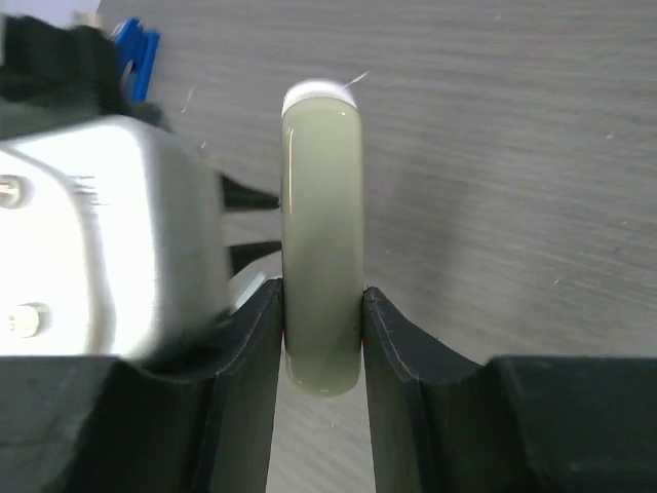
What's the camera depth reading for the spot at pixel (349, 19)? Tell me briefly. Estimated at 13.4 inches.
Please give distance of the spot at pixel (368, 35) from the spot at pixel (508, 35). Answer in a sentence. I get 4.3 inches.
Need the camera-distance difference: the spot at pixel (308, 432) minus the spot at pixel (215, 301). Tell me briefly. 7.8 inches behind.
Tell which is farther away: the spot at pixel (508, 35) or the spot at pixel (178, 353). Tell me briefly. Looks like the spot at pixel (508, 35).
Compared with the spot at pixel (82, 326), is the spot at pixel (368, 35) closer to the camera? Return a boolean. False
